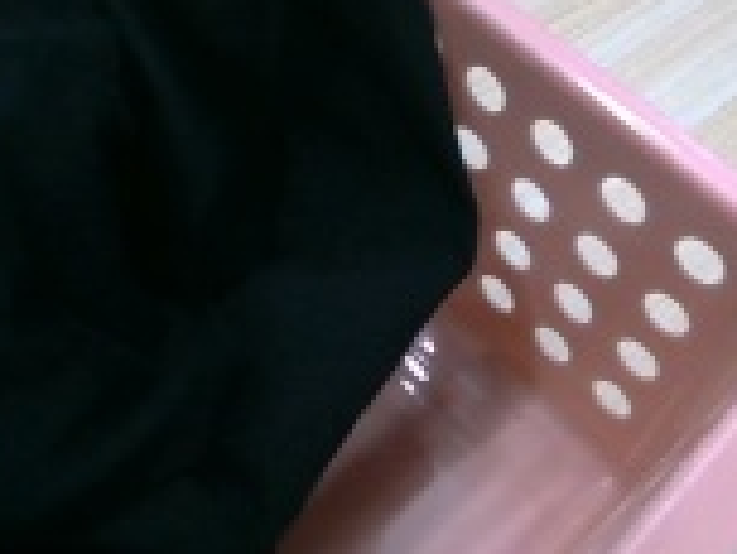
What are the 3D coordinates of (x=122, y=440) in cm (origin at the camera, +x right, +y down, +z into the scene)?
(-3.4, 2.2, 14.5)

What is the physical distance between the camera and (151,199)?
183mm

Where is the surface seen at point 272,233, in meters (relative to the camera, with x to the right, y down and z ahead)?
(-0.019, -0.009, 0.205)

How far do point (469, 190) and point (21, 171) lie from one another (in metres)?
0.075

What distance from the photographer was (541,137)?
17.3 centimetres

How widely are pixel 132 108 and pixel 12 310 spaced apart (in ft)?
0.181

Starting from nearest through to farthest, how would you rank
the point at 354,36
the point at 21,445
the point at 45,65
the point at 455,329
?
the point at 21,445, the point at 45,65, the point at 354,36, the point at 455,329

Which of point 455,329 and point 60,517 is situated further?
point 455,329

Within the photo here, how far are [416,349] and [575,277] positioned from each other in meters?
0.049

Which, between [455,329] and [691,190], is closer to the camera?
[691,190]

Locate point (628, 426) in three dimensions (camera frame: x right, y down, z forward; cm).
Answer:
(4.9, 2.8, 20.0)

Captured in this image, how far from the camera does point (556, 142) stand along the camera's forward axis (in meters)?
0.171

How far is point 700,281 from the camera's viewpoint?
16.3cm

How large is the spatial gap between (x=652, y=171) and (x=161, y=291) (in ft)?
0.271

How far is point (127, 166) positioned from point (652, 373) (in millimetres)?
97

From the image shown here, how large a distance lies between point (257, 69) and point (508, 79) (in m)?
0.051

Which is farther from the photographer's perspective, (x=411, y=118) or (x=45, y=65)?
(x=411, y=118)

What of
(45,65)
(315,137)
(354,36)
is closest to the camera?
(45,65)

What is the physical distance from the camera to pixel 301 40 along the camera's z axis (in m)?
0.190

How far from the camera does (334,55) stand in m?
0.188

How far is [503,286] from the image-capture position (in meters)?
0.208

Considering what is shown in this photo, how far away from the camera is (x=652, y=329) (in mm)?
179

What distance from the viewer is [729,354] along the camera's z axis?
6.53 inches
